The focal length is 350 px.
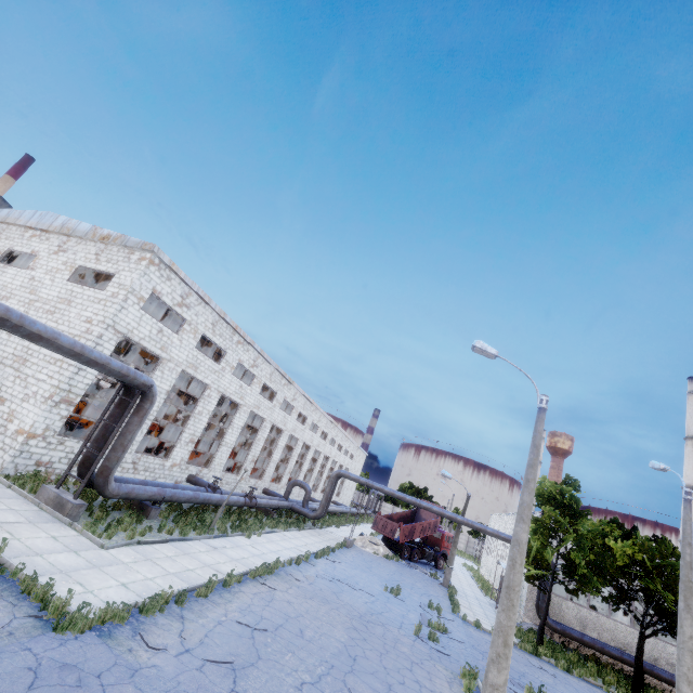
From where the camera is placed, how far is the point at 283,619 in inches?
431

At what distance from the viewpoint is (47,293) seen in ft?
58.0

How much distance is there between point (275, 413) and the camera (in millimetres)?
32594

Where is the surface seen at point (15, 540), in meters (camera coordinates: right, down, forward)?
(-8.84, 5.19, 9.26)

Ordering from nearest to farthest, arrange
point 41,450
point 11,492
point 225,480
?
point 11,492
point 41,450
point 225,480

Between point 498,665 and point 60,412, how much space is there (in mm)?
17999

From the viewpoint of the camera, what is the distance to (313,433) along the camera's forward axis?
42.6 metres

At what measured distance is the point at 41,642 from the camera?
20.6 ft

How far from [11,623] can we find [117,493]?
7389 millimetres

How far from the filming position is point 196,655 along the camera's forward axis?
7.62m

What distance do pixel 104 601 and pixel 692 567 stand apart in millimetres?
18686

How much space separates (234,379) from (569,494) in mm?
24019

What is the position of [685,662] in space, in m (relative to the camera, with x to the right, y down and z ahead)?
(11.17, 10.39, 11.41)

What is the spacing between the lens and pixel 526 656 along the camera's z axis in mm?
17703

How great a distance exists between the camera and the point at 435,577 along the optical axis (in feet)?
97.3

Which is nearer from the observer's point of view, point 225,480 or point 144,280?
point 144,280

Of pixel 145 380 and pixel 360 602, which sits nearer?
pixel 145 380

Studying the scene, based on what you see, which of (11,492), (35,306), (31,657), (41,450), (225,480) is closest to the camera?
(31,657)

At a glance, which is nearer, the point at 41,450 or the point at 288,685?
the point at 288,685

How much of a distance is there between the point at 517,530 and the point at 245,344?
831 inches

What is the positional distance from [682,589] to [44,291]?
30170 millimetres

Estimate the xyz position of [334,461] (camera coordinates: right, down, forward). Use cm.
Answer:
(-199, 1847, 5550)

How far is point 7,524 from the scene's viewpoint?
9.92m
